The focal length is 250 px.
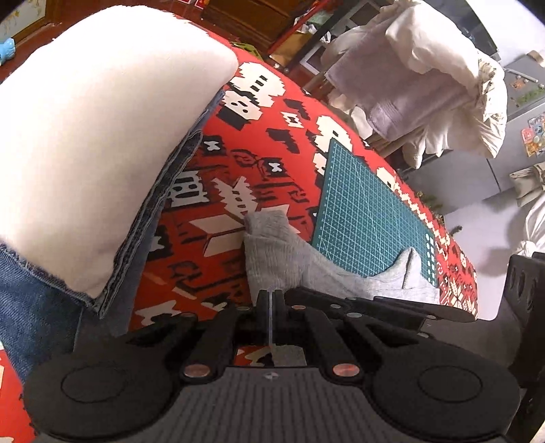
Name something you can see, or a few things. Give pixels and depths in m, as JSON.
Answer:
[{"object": "rack", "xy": [388, 147], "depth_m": 0.733}]

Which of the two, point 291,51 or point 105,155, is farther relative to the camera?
point 291,51

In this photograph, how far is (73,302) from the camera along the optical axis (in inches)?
4.31

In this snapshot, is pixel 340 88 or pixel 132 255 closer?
pixel 132 255

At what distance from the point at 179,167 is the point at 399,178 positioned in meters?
0.394

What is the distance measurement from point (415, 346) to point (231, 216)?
17.2cm

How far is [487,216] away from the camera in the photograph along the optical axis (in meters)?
1.252

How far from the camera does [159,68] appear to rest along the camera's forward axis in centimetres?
12.6

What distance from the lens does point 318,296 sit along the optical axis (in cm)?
17.9

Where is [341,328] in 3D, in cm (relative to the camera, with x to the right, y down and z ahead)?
(2.8, 3.6, 9.5)

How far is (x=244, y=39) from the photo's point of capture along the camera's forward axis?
108.2 cm

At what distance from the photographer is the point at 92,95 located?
0.096 m

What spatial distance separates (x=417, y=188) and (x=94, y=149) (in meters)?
1.728

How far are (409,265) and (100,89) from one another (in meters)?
0.383

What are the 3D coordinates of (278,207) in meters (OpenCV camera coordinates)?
(0.007, -0.029, 0.240)

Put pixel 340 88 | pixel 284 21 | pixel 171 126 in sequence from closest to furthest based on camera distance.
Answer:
pixel 171 126
pixel 340 88
pixel 284 21

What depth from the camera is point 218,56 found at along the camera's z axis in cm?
16.3

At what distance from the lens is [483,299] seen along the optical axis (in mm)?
1081
